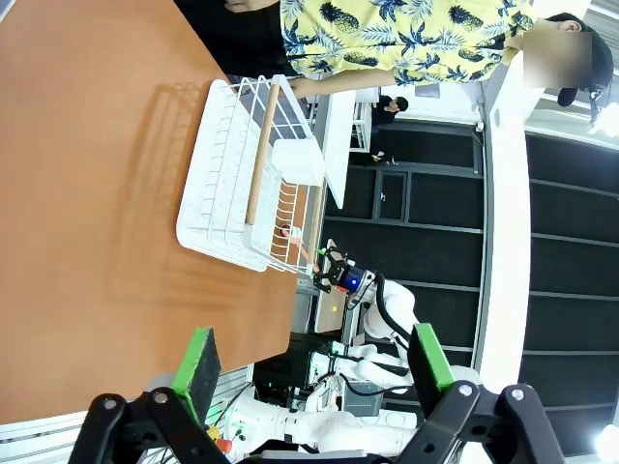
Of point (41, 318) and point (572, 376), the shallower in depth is point (41, 318).
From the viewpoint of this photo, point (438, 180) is 3905 millimetres away.
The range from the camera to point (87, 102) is 321 millimetres.
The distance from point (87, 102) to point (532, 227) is 4164 millimetres.
